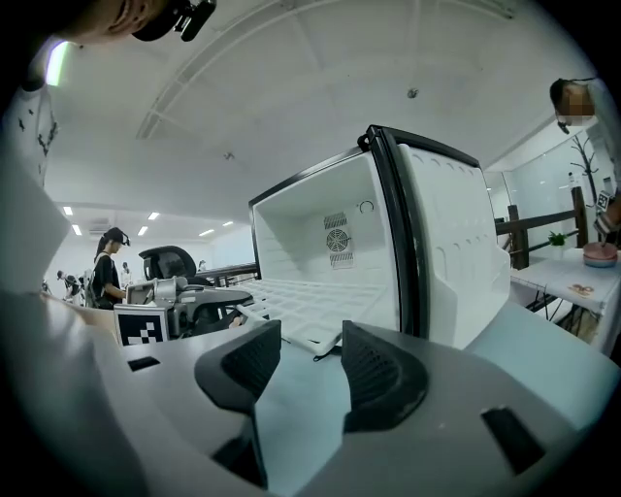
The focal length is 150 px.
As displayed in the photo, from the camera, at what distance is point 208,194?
246.0 cm

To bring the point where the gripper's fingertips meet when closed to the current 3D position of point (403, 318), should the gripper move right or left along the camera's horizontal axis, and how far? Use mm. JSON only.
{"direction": "right", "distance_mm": 162}

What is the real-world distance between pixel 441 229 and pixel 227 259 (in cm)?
487.7

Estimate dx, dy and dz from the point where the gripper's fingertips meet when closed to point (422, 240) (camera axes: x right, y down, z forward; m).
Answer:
(0.173, -0.065, 0.083)

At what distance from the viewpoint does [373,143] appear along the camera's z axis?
0.212 meters

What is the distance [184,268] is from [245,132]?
8.898 feet

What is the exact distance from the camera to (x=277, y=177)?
3.118 metres

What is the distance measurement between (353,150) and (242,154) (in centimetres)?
295.3

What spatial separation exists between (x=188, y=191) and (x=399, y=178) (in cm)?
326.9

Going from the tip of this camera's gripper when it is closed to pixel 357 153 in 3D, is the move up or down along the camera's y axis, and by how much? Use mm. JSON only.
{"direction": "up", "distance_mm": 243}

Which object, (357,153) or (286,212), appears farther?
(286,212)

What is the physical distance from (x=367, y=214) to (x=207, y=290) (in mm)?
456

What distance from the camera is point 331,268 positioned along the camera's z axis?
0.526m

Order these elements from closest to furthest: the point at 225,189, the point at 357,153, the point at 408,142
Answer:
the point at 408,142
the point at 357,153
the point at 225,189

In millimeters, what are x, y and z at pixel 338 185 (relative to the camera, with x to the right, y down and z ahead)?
(67, -161, 357)

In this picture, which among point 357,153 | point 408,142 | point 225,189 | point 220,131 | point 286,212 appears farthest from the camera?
point 225,189

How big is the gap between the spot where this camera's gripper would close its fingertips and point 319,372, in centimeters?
28.4

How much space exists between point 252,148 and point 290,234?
9.093 ft

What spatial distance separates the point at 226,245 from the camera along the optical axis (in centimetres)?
421.4

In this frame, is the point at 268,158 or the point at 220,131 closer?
the point at 220,131

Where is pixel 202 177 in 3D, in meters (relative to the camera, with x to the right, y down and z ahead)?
(-2.018, -1.313, 2.171)

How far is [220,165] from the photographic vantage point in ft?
7.382

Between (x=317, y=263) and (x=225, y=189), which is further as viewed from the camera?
(x=225, y=189)

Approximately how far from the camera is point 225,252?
13.732ft

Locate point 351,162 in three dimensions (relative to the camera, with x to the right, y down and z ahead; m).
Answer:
(0.082, -0.177, 0.271)

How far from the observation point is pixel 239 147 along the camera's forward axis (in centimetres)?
220.3

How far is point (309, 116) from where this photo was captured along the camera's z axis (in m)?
2.188
